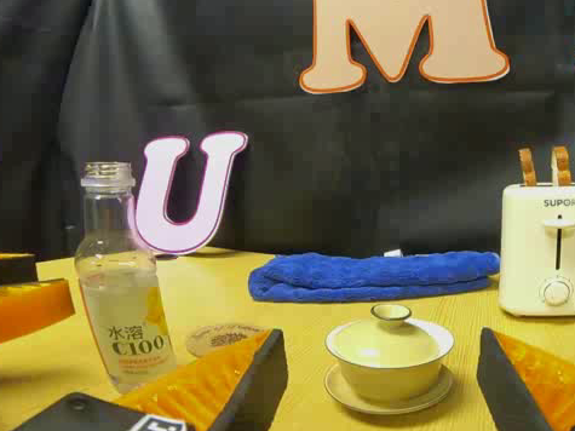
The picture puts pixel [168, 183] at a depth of 37.3 inches.
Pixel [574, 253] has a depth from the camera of 13.4 inches.
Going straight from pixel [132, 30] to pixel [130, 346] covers 42.7 inches.
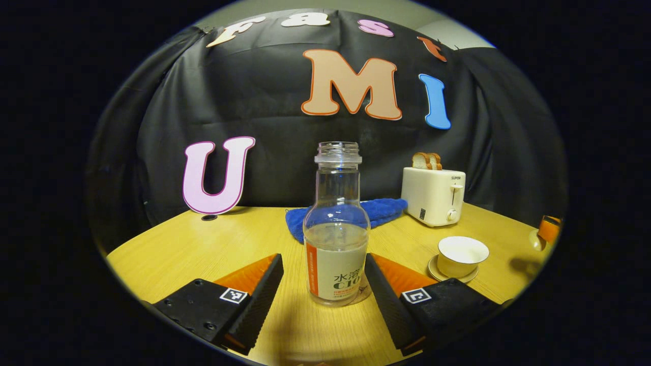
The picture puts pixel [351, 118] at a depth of 18.3 inches.
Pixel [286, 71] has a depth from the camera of 15.6 inches.
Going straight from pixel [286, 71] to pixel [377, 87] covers 12.4 inches.
